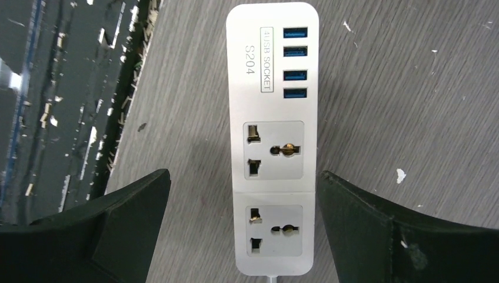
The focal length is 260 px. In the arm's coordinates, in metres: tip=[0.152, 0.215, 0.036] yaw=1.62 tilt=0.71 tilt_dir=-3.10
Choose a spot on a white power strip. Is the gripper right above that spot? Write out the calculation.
White power strip: pixel (272, 29)
Where the gripper would land: (241, 175)
Offset right in the picture ≈ 0.017 m
Offset up in the picture ≈ 0.079 m
Picture right, in the arm's axes = (cos(yaw), sin(yaw)) = (cos(1.62), sin(1.62)) = (-0.049, 0.999)
Picture up, in the arm's axes = (-sin(yaw), cos(yaw)) = (-0.999, -0.049)
Move = offset right × picture right + offset up × picture up = 0.017 × (-0.049, 0.999) + 0.079 × (-0.999, -0.049) = (-0.080, 0.013) m
Goal = tip + move = (0.152, 0.215) + (-0.080, 0.013) = (0.072, 0.228) m
Length of the move = √((-0.080)² + 0.013²) = 0.081 m
Lined up (within 0.02 m)? 0.081 ≥ 0.02, so no
